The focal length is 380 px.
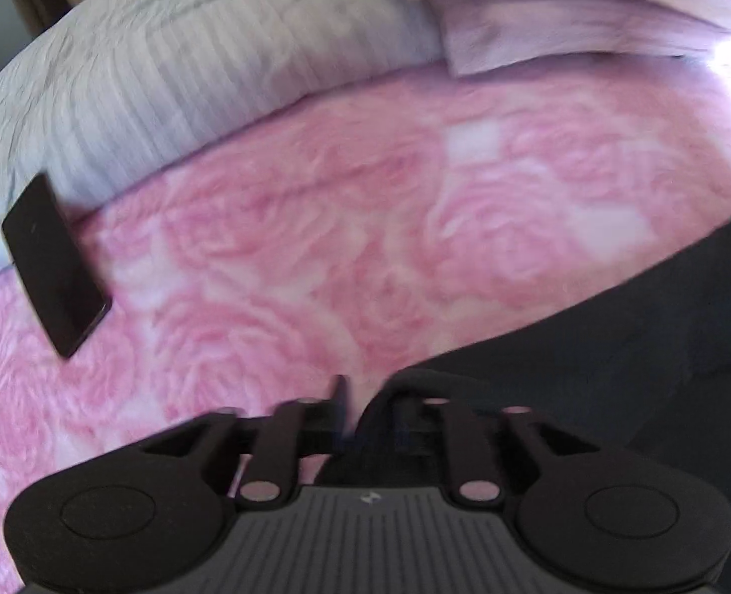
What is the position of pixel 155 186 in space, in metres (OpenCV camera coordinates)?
(-0.185, -0.097, 0.284)

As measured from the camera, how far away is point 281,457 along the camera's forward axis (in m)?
0.072

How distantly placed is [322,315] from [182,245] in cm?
12.5

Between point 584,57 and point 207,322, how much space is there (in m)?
0.512

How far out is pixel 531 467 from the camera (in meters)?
0.068

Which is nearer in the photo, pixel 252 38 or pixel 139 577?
pixel 139 577

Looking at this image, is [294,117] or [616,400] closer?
[616,400]

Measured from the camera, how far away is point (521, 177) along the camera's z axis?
10.21 inches

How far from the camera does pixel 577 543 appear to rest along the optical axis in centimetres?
4.2

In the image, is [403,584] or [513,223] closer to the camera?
[403,584]

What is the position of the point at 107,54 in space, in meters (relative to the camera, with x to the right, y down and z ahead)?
(-0.232, -0.215, 0.220)

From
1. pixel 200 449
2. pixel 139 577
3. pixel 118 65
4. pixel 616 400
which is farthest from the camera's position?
pixel 118 65

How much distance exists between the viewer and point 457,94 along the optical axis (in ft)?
1.007

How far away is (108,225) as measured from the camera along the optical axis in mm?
273

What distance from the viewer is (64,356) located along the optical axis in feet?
0.720

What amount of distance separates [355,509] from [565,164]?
30.5cm

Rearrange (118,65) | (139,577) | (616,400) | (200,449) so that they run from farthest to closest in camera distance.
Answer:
(118,65) > (616,400) > (200,449) > (139,577)

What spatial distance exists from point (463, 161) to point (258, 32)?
0.666 ft

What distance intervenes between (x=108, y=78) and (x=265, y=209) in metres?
0.196

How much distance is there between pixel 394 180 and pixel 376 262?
0.071 meters

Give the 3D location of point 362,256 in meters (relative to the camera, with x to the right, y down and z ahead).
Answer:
(-0.002, -0.026, 0.237)

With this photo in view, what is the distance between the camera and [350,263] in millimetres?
236

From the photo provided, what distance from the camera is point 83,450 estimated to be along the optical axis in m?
0.192
